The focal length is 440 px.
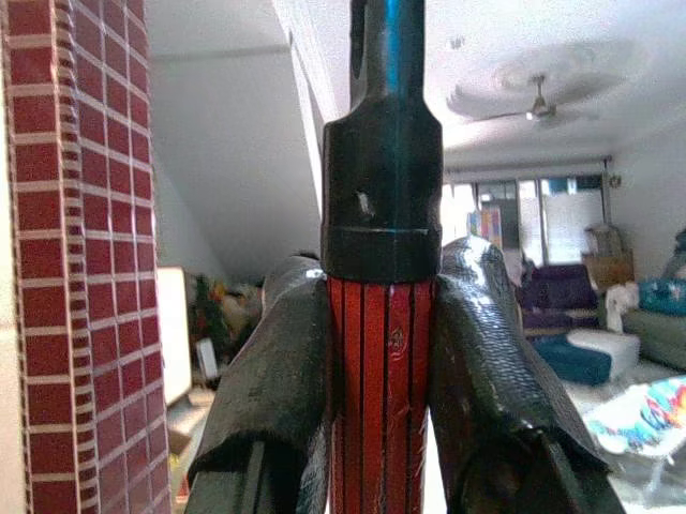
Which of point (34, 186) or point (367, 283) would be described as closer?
point (367, 283)

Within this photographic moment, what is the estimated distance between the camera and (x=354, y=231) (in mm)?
72

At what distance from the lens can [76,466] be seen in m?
0.439

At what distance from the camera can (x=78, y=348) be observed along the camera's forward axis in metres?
0.438

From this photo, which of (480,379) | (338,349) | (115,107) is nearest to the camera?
(480,379)

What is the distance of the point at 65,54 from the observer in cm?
43.8

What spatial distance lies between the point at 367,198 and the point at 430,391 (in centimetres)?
3.5

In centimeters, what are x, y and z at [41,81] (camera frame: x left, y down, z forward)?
(30.1, -17.4, 43.2)

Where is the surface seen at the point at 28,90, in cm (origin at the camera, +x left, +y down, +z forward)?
(31.4, -16.6, 43.3)

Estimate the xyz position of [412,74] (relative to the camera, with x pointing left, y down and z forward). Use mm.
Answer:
(-11, -29, 70)

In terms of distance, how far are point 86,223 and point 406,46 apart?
0.474 meters

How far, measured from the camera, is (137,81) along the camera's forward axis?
1.866 feet

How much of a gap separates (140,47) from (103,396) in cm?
44.9

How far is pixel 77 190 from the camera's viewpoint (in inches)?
17.43

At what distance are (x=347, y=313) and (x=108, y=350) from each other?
1.608 feet

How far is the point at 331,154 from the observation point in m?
0.074

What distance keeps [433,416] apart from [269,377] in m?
0.030

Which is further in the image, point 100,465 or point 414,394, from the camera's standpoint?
point 100,465

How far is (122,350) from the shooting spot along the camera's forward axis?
0.506m

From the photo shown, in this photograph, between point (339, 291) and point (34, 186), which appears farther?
point (34, 186)

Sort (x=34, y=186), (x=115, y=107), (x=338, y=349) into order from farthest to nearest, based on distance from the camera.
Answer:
(x=115, y=107)
(x=34, y=186)
(x=338, y=349)

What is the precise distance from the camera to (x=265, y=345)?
0.066 metres
